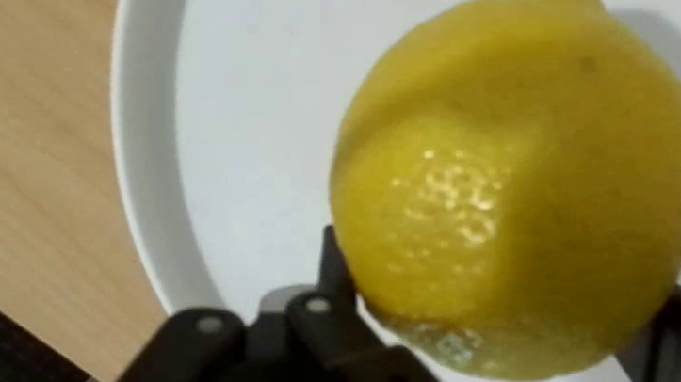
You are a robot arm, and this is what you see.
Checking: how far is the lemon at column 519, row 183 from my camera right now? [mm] Roughly 112 millimetres from the viewpoint.
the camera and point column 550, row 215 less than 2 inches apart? No
